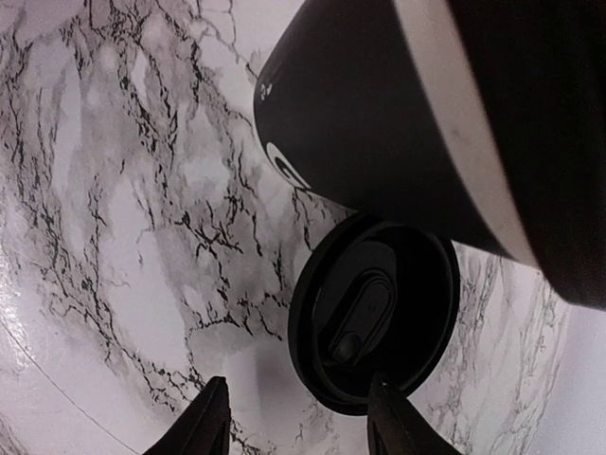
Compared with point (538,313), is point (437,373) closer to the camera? yes
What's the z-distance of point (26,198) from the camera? 8.7 cm
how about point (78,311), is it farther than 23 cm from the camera no
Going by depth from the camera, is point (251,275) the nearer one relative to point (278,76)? no
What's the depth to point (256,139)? 11.8 cm
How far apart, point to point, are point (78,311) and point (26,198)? 4.5 cm
